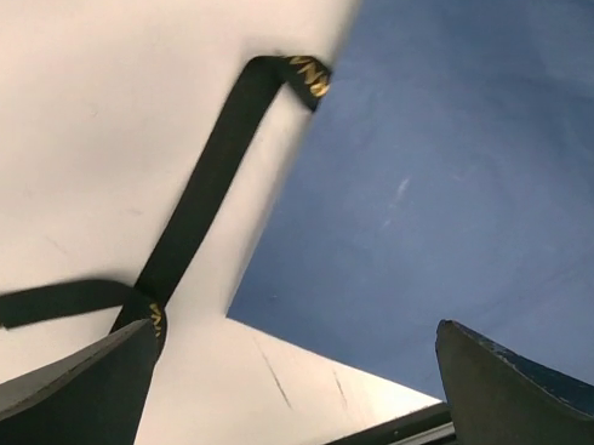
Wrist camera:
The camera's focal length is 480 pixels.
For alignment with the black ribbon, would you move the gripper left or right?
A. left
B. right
A.
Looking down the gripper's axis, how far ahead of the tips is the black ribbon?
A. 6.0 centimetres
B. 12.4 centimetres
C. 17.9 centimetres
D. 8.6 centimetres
C.
